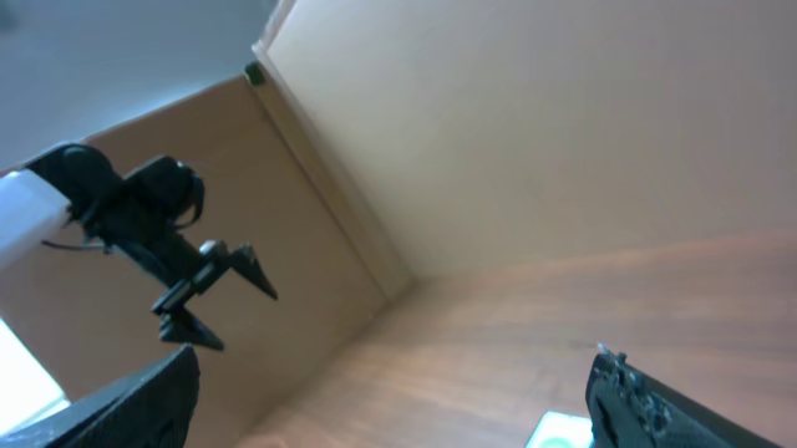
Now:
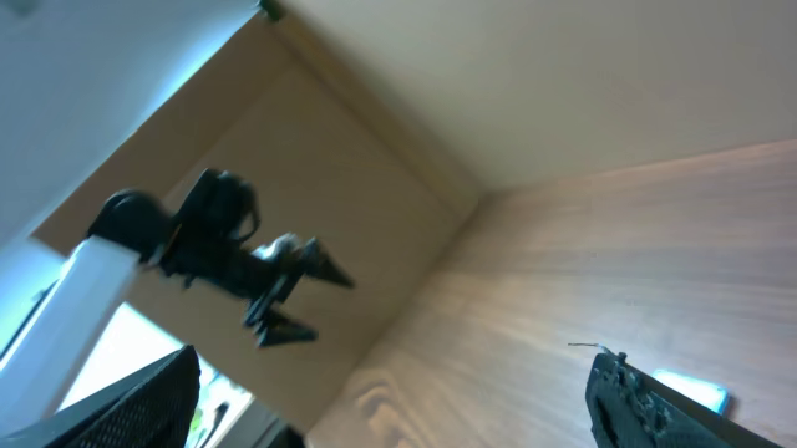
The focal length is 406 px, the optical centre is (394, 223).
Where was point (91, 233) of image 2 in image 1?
[28, 168]
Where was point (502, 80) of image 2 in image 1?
[442, 169]
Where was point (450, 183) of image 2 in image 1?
[381, 263]
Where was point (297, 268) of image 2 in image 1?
[227, 260]
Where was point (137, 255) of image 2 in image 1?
[68, 202]
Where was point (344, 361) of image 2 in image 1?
[233, 426]
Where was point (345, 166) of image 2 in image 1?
[286, 223]
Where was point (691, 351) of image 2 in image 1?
[575, 397]
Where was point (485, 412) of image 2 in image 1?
out of view
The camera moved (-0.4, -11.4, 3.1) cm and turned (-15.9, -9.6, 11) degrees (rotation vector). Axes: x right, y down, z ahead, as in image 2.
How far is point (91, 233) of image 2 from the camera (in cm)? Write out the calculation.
Same point in image 1: (28, 168)
Lens distortion: small
Without the rotation = (28, 168) rotated by (15.9, 9.6, -11) degrees = (108, 123)
Shift in y = 123 - 233 = -110 px
Pixels from centre = 123 - 223 = -100 px
Depth = (focal length * move down - pixels from centre * move ahead) / shift = (406 * (-11.4) - (-100) * 3.1) / (-110) = (-4628.4 - (-310)) / (-110) = -4318.4 / (-110) = 39.3 cm
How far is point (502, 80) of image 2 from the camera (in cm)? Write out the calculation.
Same point in image 1: (442, 169)
Lens distortion: small
Without the rotation = (442, 169) rotated by (15.9, 9.6, -11) degrees = (496, 26)
Shift in y = 26 - 80 = -54 px
Pixels from centre = 26 - 223 = -197 px
Depth = (focal length * move down - pixels from centre * move ahead) / shift = (406 * (-11.4) - (-197) * 3.1) / (-54) = (-4628.4 - (-610.7)) / (-54) = -4017.7 / (-54) = 74.4 cm
